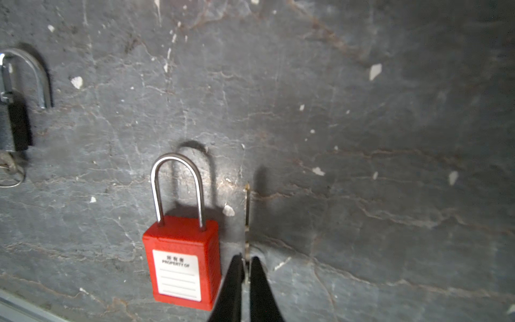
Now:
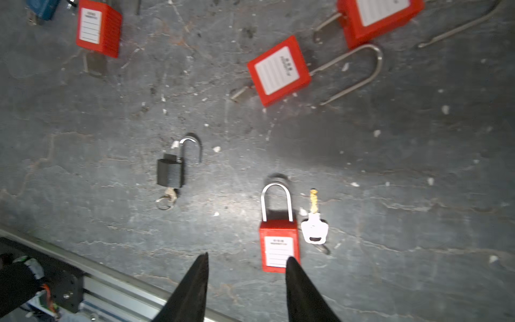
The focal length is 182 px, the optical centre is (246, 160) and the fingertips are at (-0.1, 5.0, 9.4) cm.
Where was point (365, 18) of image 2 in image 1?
out of view
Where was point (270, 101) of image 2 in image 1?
out of view
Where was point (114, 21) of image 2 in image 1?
out of view
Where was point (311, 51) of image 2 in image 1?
out of view
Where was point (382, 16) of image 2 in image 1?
out of view
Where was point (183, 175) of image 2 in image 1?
[27, 128]
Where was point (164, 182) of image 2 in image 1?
out of view
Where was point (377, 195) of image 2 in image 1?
[354, 193]
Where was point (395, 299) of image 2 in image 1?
out of view
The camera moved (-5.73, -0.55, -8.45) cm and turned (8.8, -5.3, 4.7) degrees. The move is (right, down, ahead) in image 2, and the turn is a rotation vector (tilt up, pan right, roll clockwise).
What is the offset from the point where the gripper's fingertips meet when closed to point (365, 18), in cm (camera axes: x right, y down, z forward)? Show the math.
Match in image 1: out of view, so can't triangulate
Depth: about 13.6 cm
Right of the camera: about 9.0 cm
Down from the camera: about -10.0 cm
Offset = (right, down, depth) - fingertips = (9.0, -10.0, 13.6) - (-0.1, 5.0, 9.4) = (9.1, -15.0, 4.2) cm
If I closed now, would that point be between the fingertips? no
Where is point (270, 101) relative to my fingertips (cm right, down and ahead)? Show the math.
Match in image 1: out of view, so can't triangulate
Depth: about 16.2 cm
Right of the camera: about 2.1 cm
Down from the camera: about -5.0 cm
Offset = (right, down, depth) - fingertips = (2.1, -5.0, 16.2) - (-0.1, 5.0, 9.4) = (2.2, -10.0, 6.8) cm
If I closed now, would that point be between the fingertips? no
